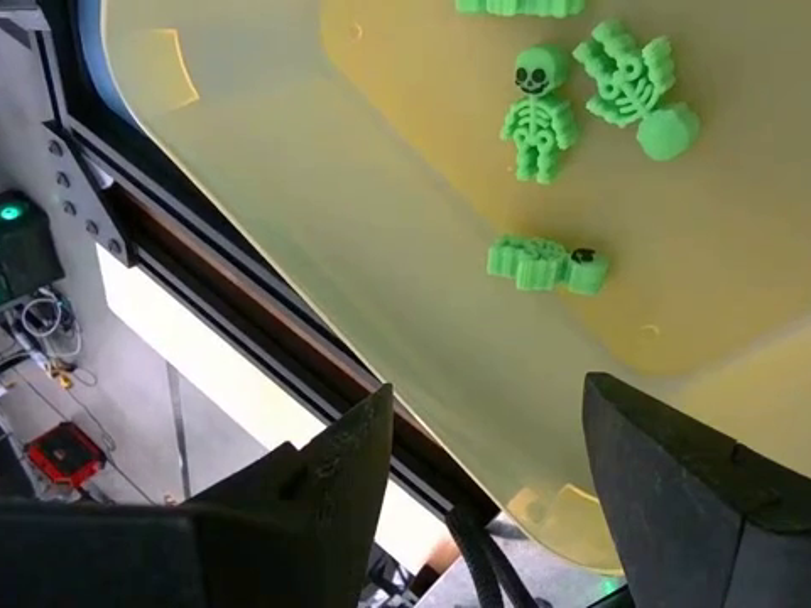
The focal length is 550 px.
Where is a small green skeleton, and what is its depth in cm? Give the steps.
Pixel: (541, 129)
Opposite edges: (531, 178), (557, 49)
Size in pixels = √((557 − 531)² + (178 − 49)²) = 132 px
True size ≈ 3.4 cm
Distance = focal length × true size ÷ size in pixels = 550 × 3.4 ÷ 132 = 14.2 cm
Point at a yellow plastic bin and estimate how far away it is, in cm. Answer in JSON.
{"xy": [772, 313], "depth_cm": 14.5}
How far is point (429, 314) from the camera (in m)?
0.162
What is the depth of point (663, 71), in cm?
12.2
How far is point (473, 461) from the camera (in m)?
0.146
